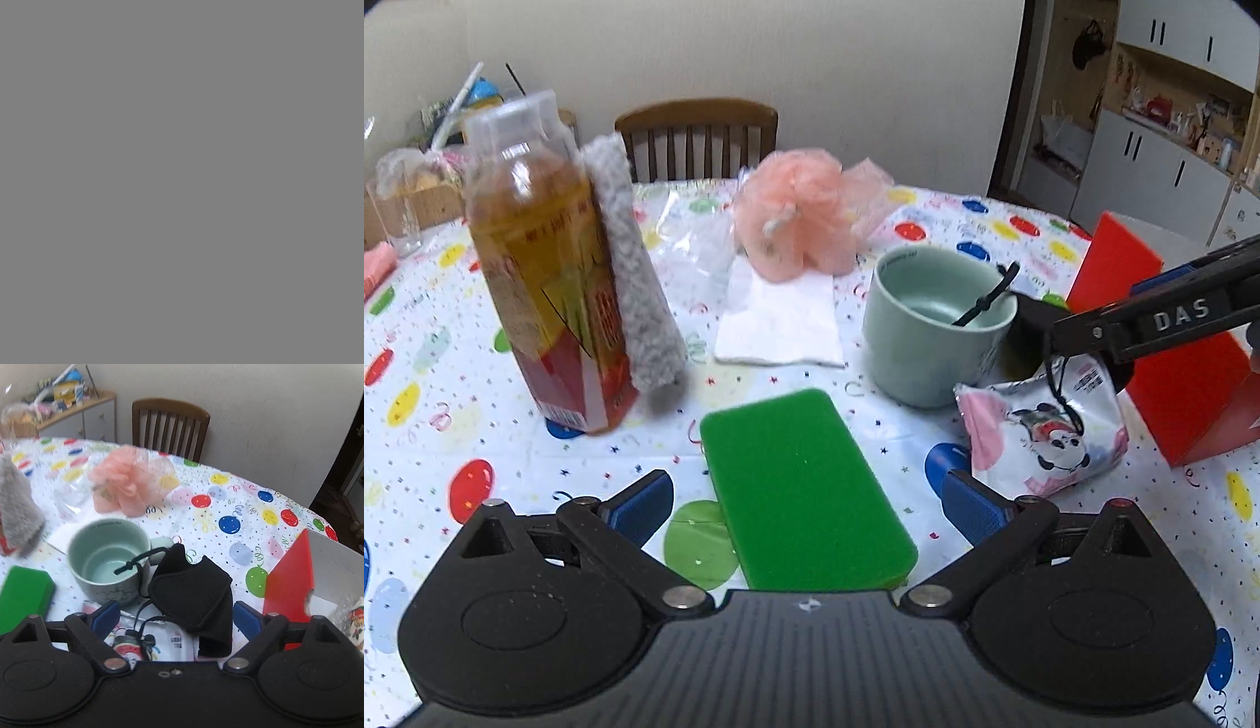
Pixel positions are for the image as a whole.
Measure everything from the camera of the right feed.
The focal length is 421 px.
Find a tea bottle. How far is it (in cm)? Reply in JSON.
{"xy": [543, 268], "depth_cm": 14.7}
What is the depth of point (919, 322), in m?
0.196
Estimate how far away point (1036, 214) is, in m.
0.508
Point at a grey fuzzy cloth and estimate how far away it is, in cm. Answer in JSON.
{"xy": [637, 268], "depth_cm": 18.3}
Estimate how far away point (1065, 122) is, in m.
1.990
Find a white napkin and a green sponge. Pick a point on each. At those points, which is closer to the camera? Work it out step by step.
White napkin: pixel (784, 319), depth ≈ 29.6 cm
Green sponge: pixel (801, 482), depth ≈ 17.7 cm
Depths: 17.7 < 29.6
Answer: green sponge
